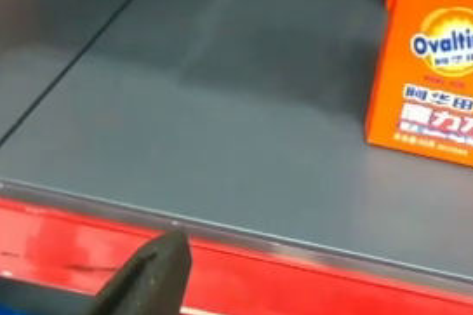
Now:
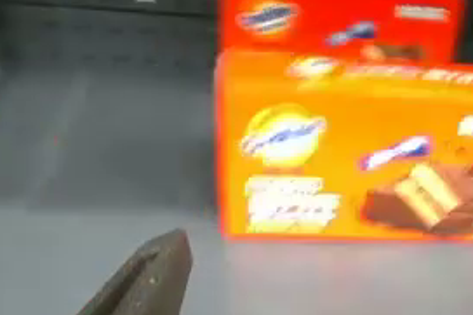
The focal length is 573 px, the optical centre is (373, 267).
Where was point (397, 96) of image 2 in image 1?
out of view
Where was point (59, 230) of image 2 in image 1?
[204, 107]
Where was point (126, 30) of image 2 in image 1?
out of view
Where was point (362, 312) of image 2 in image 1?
out of view
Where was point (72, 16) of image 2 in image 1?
out of view
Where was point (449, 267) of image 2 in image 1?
out of view
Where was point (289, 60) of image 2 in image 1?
out of view
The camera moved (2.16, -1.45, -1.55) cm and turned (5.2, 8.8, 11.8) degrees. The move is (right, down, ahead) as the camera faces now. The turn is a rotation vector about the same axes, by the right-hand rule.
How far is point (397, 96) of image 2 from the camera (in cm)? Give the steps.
Match in image 1: out of view, so can't triangulate
Estimated depth ~ 28.8 cm
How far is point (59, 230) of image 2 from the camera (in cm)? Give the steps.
Match in image 1: (204, 107)
Lens distortion: small
Corrected for the turn = (204, 107) rotated by (-5.2, -8.8, -11.8) degrees = (82, 202)
Disparity in y = 202 - 230 = -28 px
Pixels from centre = 202 - 267 = -65 px
Depth = (focal length * move down - pixels from centre * move ahead) / disparity = (573 * (-1.45) - (-65) * (-1.55)) / (-28) = (-830.85 - 100.75) / (-28) = -931.6 / (-28) = 33.3 cm
